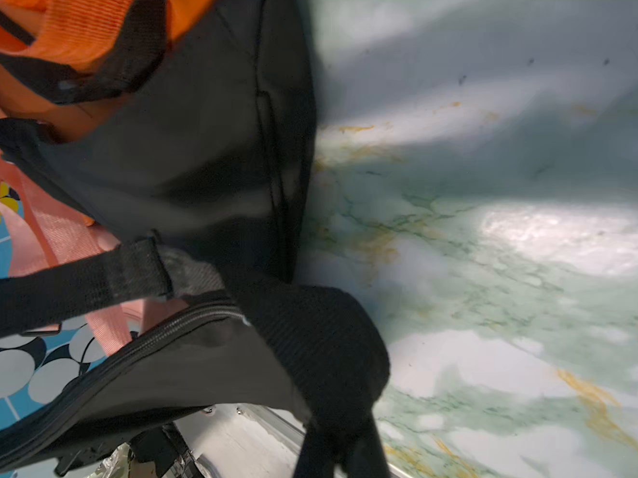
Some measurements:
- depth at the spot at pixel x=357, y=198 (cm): 14.7
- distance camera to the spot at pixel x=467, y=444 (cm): 17.7
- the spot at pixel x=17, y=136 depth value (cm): 26.2
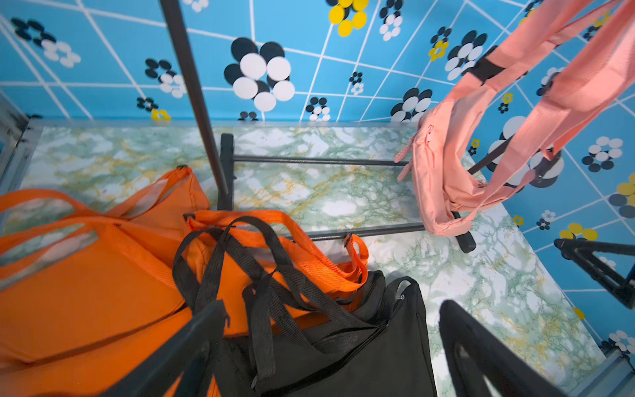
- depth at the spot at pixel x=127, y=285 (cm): 34.6
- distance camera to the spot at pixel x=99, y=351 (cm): 29.3
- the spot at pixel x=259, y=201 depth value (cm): 48.6
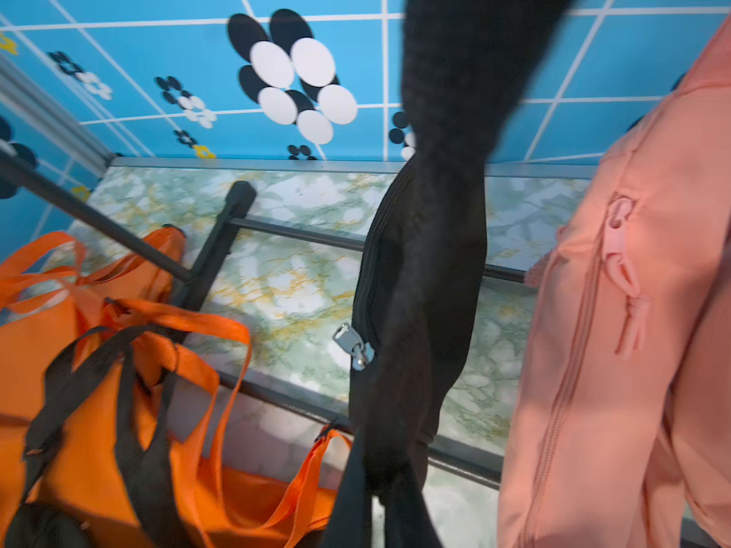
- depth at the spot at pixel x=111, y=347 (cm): 32.4
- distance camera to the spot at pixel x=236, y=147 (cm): 52.9
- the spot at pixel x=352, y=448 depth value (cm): 6.4
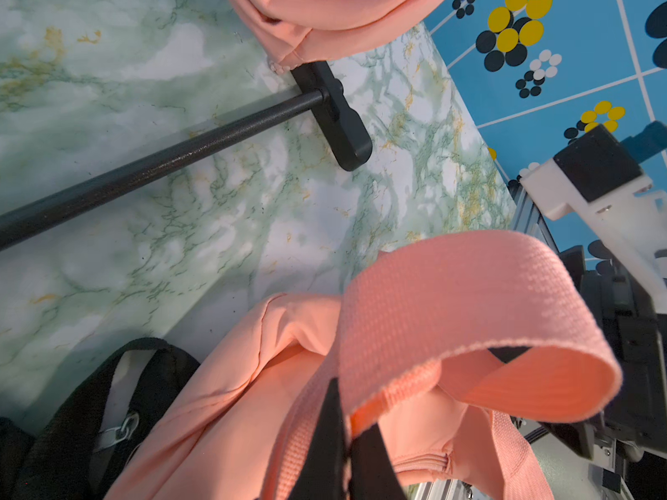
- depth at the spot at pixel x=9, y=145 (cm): 14.5
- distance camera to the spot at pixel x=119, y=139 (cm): 17.1
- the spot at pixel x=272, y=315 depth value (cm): 17.1
